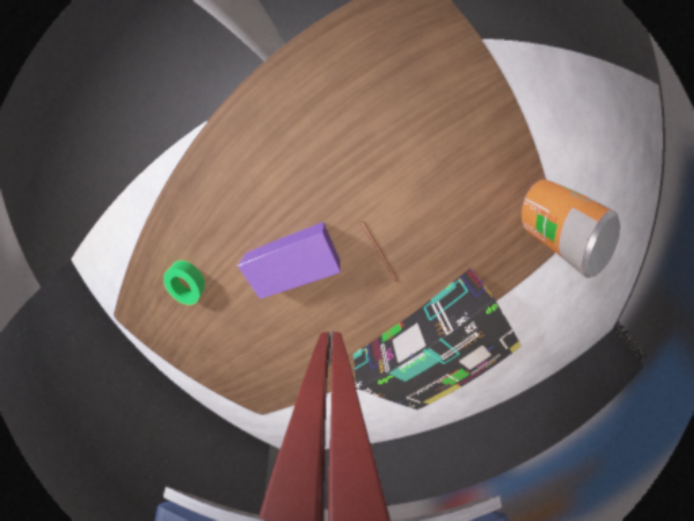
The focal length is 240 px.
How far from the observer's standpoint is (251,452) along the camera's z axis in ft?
1.89

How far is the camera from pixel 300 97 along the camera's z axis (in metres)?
0.16

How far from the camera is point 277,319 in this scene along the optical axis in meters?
0.28

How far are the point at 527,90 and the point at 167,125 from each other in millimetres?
1385

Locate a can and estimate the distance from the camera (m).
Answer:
(571,225), 0.146 m

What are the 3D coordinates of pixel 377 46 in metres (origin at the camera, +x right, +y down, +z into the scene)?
(0.026, -0.183, 0.141)

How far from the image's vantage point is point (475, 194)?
214mm

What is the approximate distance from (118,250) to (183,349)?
200 millimetres

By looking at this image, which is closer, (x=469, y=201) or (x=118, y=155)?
(x=469, y=201)

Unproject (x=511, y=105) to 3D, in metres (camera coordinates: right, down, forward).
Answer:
(0.170, -0.160, 0.163)

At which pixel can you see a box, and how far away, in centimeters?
(437, 346), 23.7 centimeters

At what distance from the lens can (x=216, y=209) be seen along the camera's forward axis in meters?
0.21

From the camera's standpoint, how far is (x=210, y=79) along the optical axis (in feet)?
2.41

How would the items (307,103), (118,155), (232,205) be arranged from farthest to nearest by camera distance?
(118,155) > (232,205) > (307,103)

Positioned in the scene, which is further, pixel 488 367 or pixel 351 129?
pixel 488 367

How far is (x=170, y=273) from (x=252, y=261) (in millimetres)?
119

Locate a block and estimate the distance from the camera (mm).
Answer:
(290, 261), 213 mm

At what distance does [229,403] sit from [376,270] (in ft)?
1.55

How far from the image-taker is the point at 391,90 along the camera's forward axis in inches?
6.43

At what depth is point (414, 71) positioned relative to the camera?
0.15m
